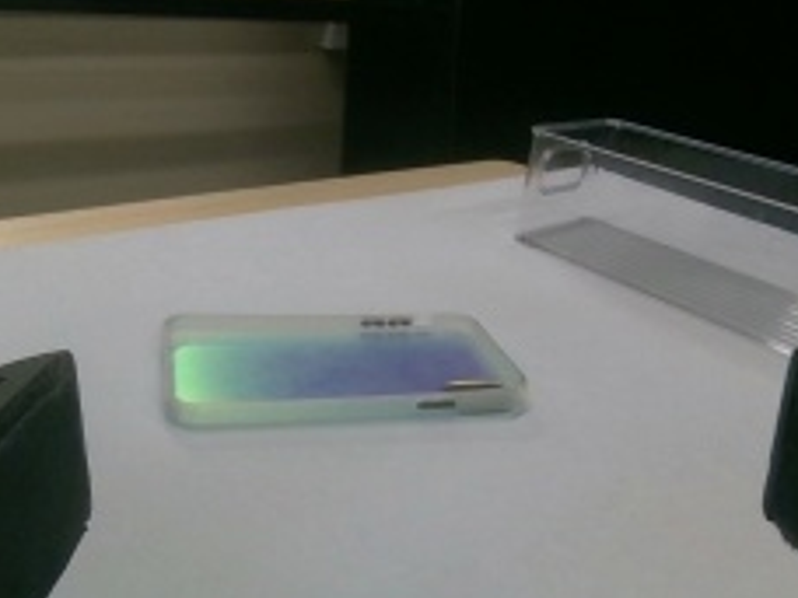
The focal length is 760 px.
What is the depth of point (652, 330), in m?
0.401
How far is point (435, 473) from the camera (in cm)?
27.1
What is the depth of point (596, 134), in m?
0.513
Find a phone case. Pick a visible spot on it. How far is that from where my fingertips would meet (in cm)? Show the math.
Where the fingertips would meet: at (412, 386), depth ≈ 11.4 cm
Phone case: at (260, 368), depth ≈ 31.6 cm
Ahead = object depth - fingertip depth = 31.6 - 11.4 = 20.2 cm
Right of the fingertips ≈ -4.6 cm
Down from the fingertips ≈ 0.6 cm
Total distance = sqrt(ahead^2 + right^2 + down^2) = sqrt(20.2^2 + (-4.6)^2 + 0.6^2) = 20.7 cm
